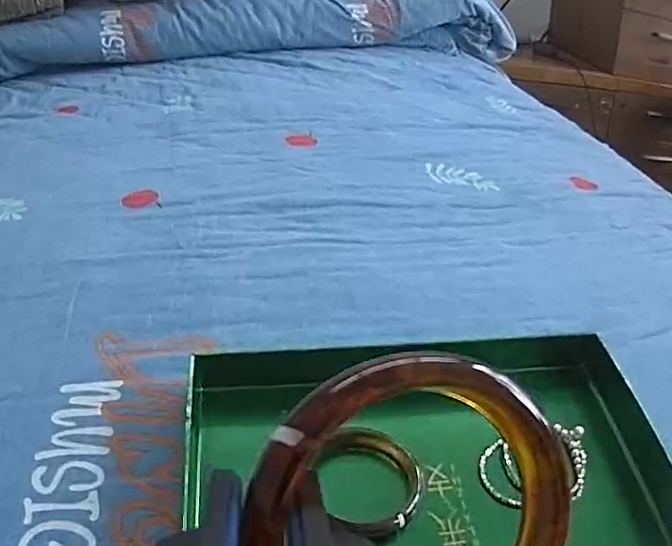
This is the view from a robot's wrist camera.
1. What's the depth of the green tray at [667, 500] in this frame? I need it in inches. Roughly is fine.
About 12 inches.
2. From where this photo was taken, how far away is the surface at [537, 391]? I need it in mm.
About 405 millimeters.
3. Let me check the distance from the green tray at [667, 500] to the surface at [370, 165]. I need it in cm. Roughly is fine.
About 53 centimeters.
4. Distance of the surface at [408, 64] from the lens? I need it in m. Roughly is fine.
About 1.20 meters.
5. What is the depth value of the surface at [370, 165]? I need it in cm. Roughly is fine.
About 73 centimeters.
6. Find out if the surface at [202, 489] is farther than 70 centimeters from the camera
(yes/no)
No.
